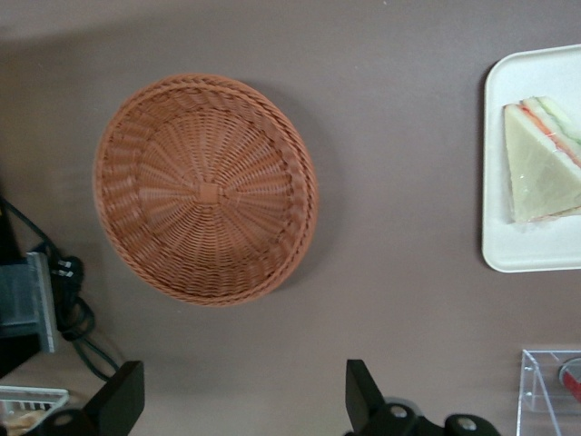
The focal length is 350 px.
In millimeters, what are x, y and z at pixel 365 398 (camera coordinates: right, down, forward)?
(24, 58, 115)

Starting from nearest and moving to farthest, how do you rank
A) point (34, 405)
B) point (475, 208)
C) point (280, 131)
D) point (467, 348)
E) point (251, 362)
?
point (280, 131), point (475, 208), point (467, 348), point (251, 362), point (34, 405)

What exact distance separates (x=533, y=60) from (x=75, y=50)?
57.5cm

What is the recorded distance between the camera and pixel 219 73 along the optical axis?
453mm

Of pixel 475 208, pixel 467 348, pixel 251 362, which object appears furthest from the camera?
pixel 251 362

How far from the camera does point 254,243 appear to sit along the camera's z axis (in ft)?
1.60

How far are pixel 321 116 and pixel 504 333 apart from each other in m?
0.39

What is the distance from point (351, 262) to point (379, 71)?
25.0cm

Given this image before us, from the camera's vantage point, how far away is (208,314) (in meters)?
0.54

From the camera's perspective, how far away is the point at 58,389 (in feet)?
2.03

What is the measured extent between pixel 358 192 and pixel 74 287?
456 millimetres

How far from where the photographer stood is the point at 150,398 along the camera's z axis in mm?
597

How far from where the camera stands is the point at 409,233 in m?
0.47

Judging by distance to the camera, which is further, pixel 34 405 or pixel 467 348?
pixel 34 405

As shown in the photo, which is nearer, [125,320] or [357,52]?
[357,52]

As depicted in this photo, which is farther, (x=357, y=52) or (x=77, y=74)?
(x=77, y=74)

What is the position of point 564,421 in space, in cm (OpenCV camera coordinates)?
(38.9, 28.5, 50.6)

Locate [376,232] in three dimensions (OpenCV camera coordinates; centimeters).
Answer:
(11.3, 1.3, 47.7)

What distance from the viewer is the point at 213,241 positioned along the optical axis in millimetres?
493

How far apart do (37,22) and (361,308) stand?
0.59 metres

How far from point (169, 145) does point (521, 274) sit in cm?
49.8

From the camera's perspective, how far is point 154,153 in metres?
0.47

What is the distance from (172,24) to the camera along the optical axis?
1.466 ft
